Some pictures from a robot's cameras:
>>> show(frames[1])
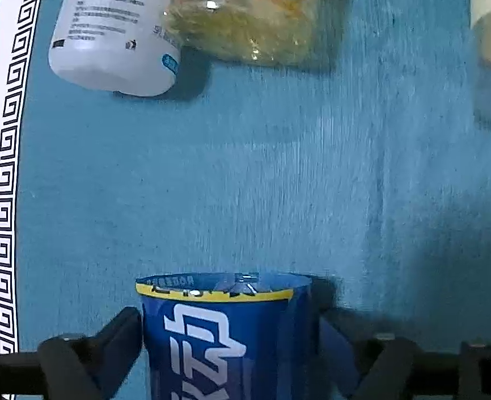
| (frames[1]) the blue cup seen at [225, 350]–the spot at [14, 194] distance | 21.0 centimeters |
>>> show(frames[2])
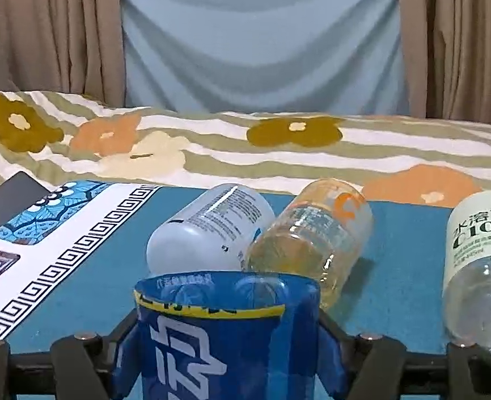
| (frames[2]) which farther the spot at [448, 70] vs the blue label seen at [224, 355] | the spot at [448, 70] |
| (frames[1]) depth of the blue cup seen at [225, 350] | 10.9 centimeters |
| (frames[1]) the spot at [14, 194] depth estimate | 25.2 centimeters |
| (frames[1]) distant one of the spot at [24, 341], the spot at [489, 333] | the spot at [24, 341] |
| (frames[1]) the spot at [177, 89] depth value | 20.1 centimeters |
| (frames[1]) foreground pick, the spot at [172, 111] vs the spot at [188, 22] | the spot at [188, 22] |
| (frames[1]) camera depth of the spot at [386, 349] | 8.7 centimeters |
